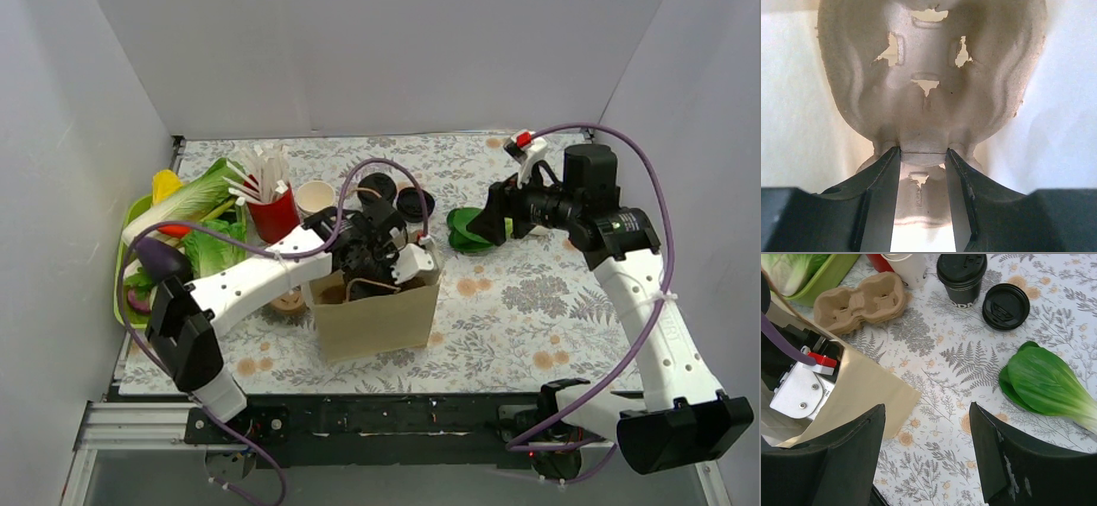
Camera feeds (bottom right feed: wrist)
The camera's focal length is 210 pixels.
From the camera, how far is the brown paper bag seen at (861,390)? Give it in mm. 231
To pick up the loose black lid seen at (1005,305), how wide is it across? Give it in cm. 9.1
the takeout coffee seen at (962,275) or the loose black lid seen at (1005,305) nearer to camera takeout coffee
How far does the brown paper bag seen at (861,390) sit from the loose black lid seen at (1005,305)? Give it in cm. 33.8
